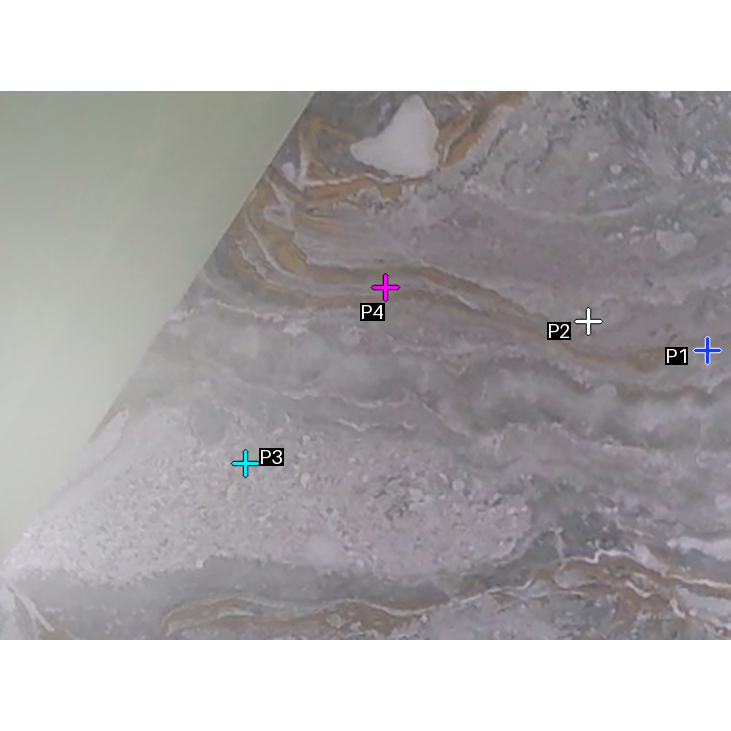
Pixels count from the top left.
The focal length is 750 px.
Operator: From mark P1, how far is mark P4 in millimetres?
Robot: 92 millimeters.
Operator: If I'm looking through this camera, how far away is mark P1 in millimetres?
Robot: 208 millimeters.
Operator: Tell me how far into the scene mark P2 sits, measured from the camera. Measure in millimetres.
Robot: 204 millimeters.
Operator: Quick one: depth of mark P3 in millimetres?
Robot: 225 millimeters.
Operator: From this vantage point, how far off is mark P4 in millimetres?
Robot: 201 millimeters.
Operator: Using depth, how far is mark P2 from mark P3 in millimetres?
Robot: 107 millimeters.
